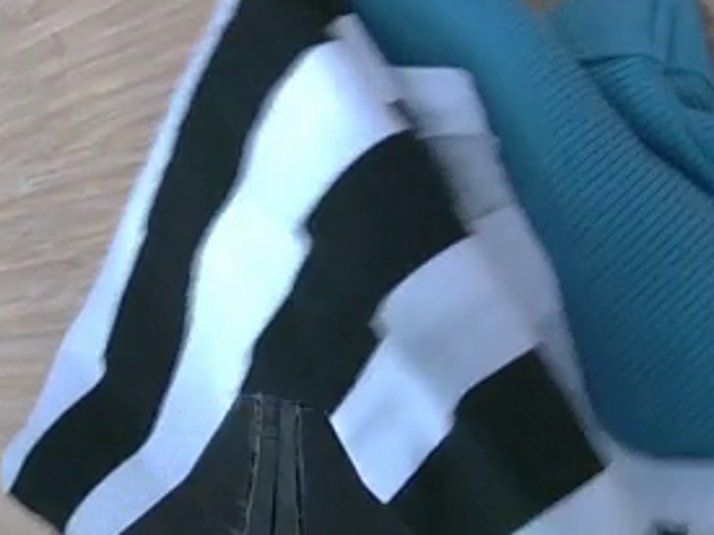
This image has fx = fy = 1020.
sensor-to-surface at (48, 131) distance: 31.8 centimetres
less depth (the surface at (84, 9) vs the surface at (450, 333)): The surface at (450, 333)
3D distance between the surface at (364, 396) and the surface at (323, 315): 1.6 centimetres
viewer distance to the surface at (364, 396): 17.0 centimetres
